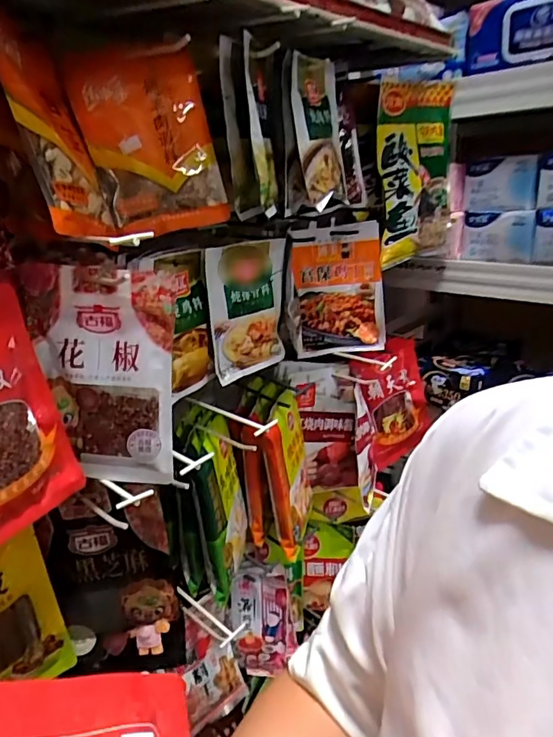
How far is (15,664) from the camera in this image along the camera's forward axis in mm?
511

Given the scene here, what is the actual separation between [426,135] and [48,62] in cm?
59.3

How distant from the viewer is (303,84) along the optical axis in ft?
1.946

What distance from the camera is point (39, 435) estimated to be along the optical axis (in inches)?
18.31

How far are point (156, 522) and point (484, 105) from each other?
82.4cm

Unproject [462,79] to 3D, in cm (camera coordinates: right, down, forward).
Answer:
(30.7, -47.7, 83.9)

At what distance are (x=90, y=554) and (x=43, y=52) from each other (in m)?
0.509

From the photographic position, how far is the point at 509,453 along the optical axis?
0.722ft

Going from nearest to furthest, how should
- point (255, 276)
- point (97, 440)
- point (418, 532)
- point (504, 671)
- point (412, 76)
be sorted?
point (504, 671) < point (418, 532) < point (97, 440) < point (255, 276) < point (412, 76)

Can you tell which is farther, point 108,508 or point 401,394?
point 401,394

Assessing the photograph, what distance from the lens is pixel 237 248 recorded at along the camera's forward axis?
62.0 centimetres

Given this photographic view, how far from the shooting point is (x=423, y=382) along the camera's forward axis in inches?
40.81

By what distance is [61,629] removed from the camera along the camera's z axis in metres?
0.555

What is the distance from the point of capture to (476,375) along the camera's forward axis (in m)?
0.979

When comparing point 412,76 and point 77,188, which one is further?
point 412,76

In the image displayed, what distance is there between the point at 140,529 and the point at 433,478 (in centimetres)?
41.0

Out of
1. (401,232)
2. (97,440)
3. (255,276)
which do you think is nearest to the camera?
(97,440)

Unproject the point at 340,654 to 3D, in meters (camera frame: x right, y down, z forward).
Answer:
(0.038, 0.172, 0.306)

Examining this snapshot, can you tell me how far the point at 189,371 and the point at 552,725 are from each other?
0.505 metres

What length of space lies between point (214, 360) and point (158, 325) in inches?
8.21

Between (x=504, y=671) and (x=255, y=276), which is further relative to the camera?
(x=255, y=276)

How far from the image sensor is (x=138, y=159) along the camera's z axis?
1.707 ft

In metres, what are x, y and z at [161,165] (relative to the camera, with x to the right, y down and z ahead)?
(-0.119, -0.212, 0.530)
